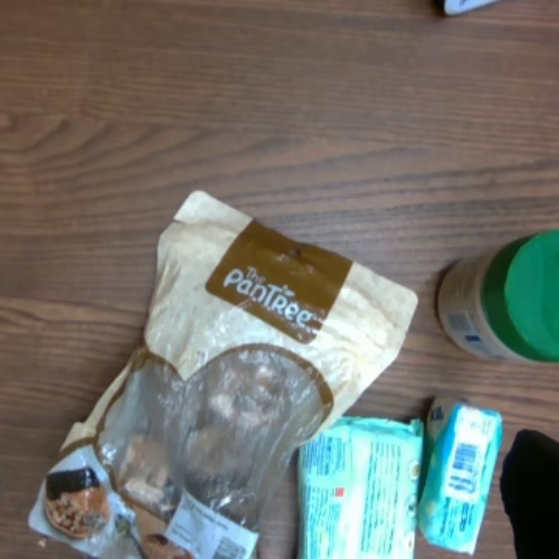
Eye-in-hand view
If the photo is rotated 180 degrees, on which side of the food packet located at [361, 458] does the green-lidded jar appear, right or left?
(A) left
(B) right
A
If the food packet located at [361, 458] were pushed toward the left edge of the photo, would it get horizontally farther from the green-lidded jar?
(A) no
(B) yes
B
